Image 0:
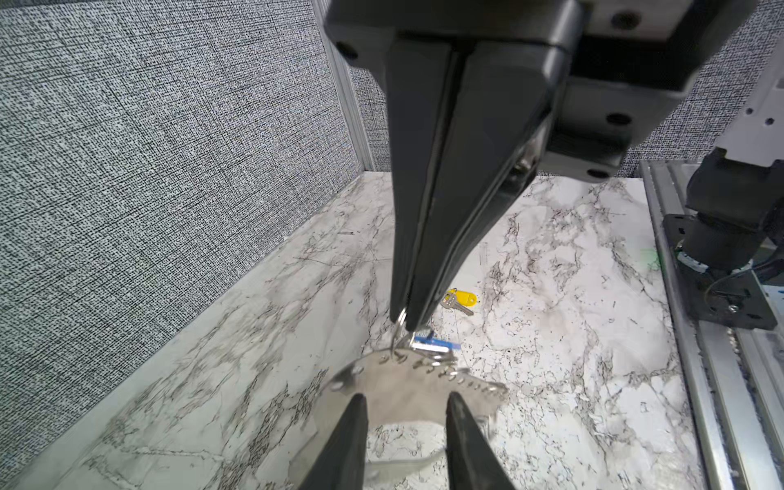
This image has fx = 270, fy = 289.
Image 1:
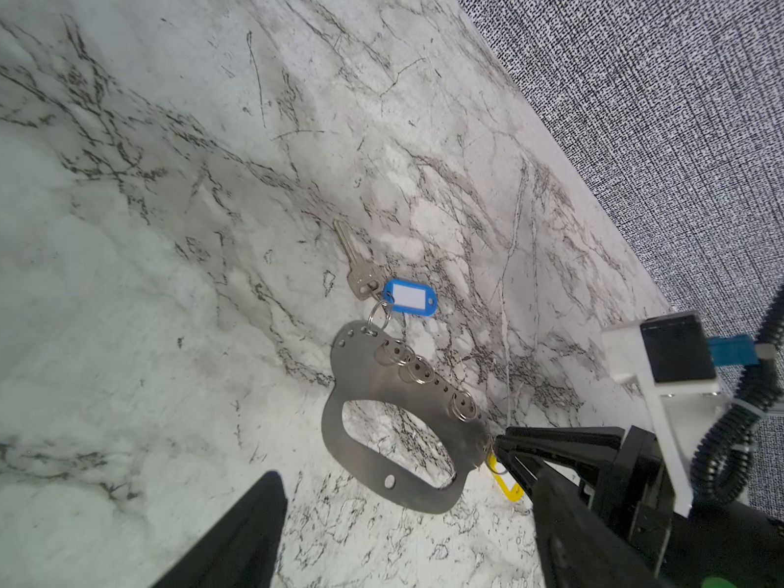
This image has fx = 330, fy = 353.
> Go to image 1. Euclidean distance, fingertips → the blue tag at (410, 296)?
6.4 inches
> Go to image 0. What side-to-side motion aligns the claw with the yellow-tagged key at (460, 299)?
3.6 inches right
